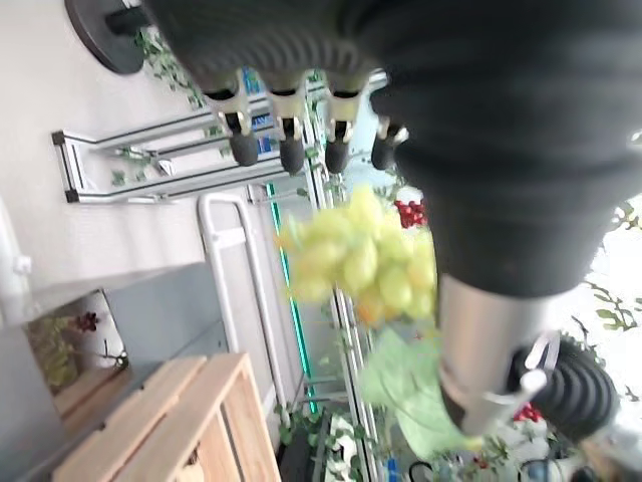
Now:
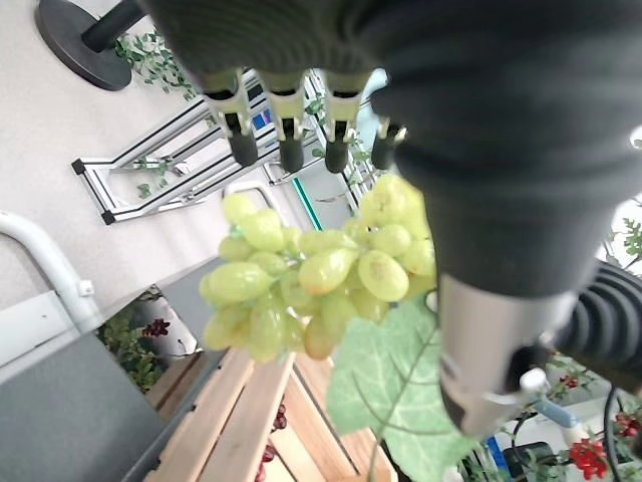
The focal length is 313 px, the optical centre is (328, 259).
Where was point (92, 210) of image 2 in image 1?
[57, 184]
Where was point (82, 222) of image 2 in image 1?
[42, 194]
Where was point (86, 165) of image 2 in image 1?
[67, 138]
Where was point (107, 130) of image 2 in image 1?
[101, 110]
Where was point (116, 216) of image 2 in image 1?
[81, 197]
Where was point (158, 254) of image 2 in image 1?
[113, 245]
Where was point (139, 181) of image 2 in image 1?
[117, 167]
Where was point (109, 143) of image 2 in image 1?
[99, 123]
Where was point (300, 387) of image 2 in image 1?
[222, 424]
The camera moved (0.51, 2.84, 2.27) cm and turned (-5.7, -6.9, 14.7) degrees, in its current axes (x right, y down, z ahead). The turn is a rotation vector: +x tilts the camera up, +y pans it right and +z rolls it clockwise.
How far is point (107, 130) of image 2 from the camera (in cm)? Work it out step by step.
Same point in image 1: (101, 110)
Lens distortion: small
Without the rotation = (101, 110) rotated by (5.7, 6.9, -14.7) degrees = (114, 141)
Shift in y = 141 - 130 = 11 px
Pixels from centre = 141 - 259 = -118 px
Depth = (focal length * move down - pixels from centre * move ahead) / shift = (313 * 2.84 - (-118) * 2.27) / 11 = (888.92 - (-267.86)) / 11 = 1156.78 / 11 = 105.2 cm
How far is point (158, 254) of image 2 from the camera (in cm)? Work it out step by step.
Same point in image 1: (113, 245)
Lens distortion: small
Without the rotation = (113, 245) rotated by (5.7, 6.9, -14.7) degrees = (163, 263)
Shift in y = 263 - 254 = 9 px, too small to triangulate
Estimated depth: about 102.6 cm
